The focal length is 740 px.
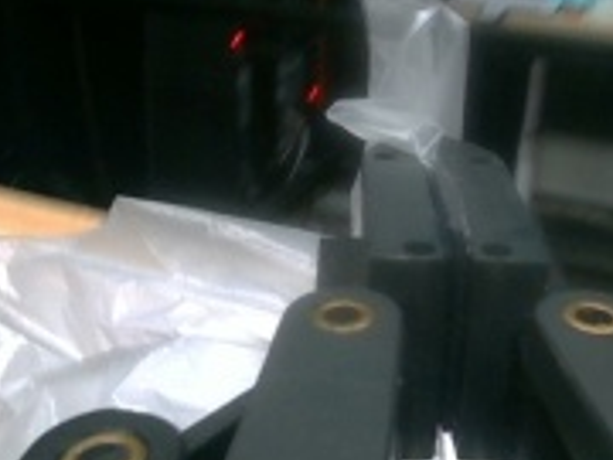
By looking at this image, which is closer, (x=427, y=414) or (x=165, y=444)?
(x=165, y=444)

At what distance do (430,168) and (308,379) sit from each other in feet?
0.174

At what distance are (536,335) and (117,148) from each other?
1620mm

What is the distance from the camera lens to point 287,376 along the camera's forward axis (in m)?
0.065

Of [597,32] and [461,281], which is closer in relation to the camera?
[461,281]

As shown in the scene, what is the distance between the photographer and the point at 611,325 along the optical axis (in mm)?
71

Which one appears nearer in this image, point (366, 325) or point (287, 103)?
point (366, 325)

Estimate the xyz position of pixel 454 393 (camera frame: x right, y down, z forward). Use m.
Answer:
(0.017, 0.018, 0.084)

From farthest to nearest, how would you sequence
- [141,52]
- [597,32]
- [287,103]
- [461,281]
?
[287,103] > [141,52] > [597,32] > [461,281]

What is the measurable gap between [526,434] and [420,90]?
80 millimetres

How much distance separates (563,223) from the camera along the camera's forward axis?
80.84 inches

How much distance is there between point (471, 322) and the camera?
7.9 cm

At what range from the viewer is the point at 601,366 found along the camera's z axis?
0.064 meters

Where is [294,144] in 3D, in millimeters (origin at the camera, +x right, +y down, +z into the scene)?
(-30, -245, 2116)

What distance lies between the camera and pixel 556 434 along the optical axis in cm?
7.2

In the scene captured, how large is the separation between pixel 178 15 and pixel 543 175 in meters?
0.924

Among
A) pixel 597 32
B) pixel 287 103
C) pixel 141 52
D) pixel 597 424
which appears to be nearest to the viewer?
pixel 597 424

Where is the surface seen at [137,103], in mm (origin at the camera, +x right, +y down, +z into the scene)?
(-345, -263, 1550)

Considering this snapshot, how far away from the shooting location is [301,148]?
2.135 metres

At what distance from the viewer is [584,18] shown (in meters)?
1.173

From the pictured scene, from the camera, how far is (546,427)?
0.242ft

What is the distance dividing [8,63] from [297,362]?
1576 mm

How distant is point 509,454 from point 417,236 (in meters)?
0.026
